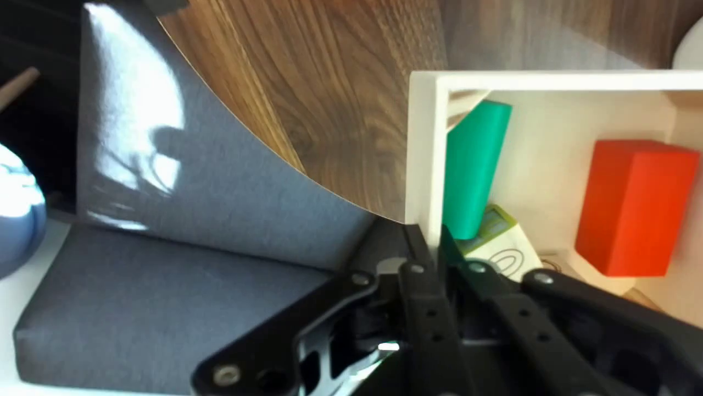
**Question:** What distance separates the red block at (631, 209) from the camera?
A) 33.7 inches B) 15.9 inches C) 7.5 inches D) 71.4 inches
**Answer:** C)

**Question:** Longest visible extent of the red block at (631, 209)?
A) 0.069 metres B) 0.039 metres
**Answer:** A)

